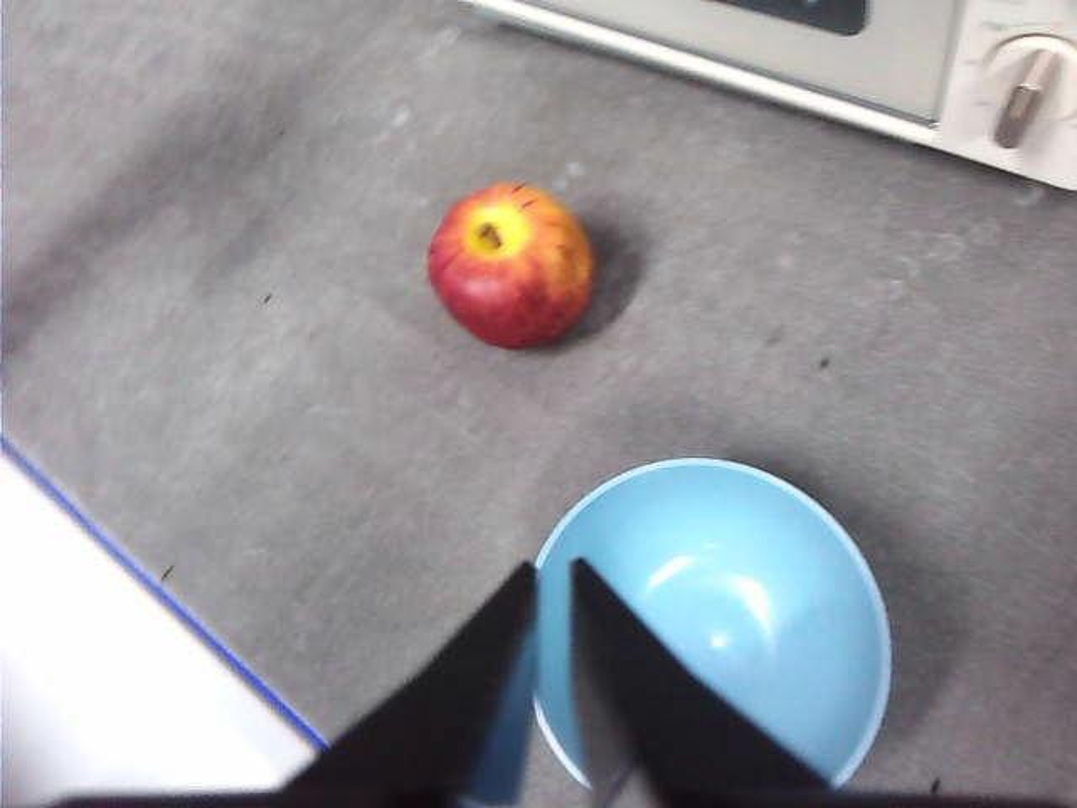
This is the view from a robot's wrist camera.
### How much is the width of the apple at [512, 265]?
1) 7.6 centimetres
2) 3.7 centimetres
1) 7.6 centimetres

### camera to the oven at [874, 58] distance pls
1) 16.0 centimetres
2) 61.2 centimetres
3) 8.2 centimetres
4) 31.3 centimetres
4) 31.3 centimetres

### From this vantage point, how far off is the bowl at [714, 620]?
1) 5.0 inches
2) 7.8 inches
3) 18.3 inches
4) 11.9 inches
4) 11.9 inches

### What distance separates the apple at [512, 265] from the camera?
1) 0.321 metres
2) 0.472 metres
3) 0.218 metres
1) 0.321 metres

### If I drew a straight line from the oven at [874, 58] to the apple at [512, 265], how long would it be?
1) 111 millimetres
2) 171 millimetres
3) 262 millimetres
2) 171 millimetres

